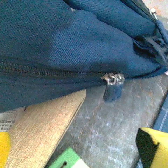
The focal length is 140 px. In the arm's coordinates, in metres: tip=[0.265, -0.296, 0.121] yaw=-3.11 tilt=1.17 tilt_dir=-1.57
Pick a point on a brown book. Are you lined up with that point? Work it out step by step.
Brown book: pixel (48, 120)
Where the gripper would land, going straight down: (70, 164)
Offset right in the picture ≈ -0.029 m
Offset up in the picture ≈ 0.045 m
Picture right, in the arm's axes = (cos(yaw), sin(yaw)) = (cos(-3.11), sin(-3.11)) = (-1.000, -0.032)
Picture up, in the arm's axes = (-sin(yaw), cos(yaw)) = (0.032, -1.000)
Move = offset right * picture right + offset up * picture up = -0.029 * (-1.000, -0.032) + 0.045 * (0.032, -1.000) = (0.030, -0.044) m
Target = tip + move = (0.265, -0.296) + (0.030, -0.044) = (0.295, -0.340) m
Distance to move = sqrt(0.030^2 + (-0.044)^2) = 0.053 m
Lined up (within 0.02 m)? 0.053 >= 0.02, so no
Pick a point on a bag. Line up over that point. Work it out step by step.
Bag: pixel (48, 42)
Where the gripper would land, going straight down: (70, 164)
Offset right in the picture ≈ -0.017 m
Offset up in the picture ≈ 0.041 m
Picture right, in the arm's axes = (cos(yaw), sin(yaw)) = (cos(-3.11), sin(-3.11)) = (-1.000, -0.032)
Picture up, in the arm's axes = (-sin(yaw), cos(yaw)) = (0.032, -1.000)
Move = offset right * picture right + offset up * picture up = -0.017 * (-1.000, -0.032) + 0.041 * (0.032, -1.000) = (0.018, -0.040) m
Target = tip + move = (0.265, -0.296) + (0.018, -0.040) = (0.283, -0.336) m
Distance to move = sqrt(0.018^2 + (-0.040)^2) = 0.044 m
Lined up to begin with (within 0.02 m)? 0.044 >= 0.02, so no
